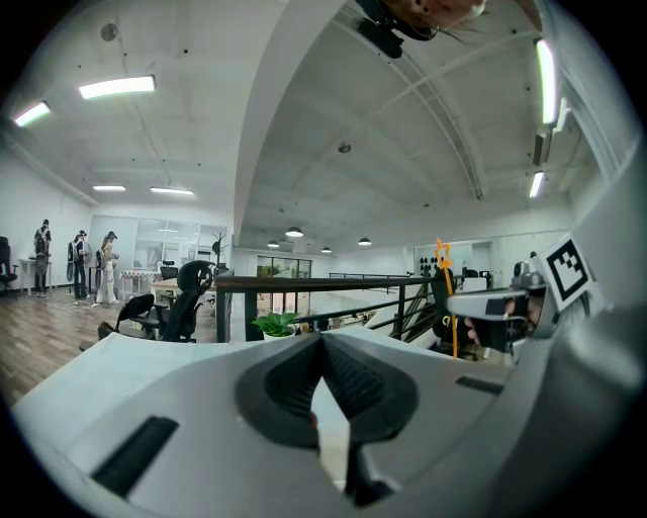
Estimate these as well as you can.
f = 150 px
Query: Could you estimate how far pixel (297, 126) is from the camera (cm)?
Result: 212.6 cm from the camera.
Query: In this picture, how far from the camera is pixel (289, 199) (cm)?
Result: Roughly 459.5 cm from the viewpoint.
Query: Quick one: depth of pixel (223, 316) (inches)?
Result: About 24.9 in.
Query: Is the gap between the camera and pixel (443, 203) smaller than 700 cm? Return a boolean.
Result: True
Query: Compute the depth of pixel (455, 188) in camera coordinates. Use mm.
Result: Around 3398 mm.
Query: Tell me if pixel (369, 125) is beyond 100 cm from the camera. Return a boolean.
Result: True
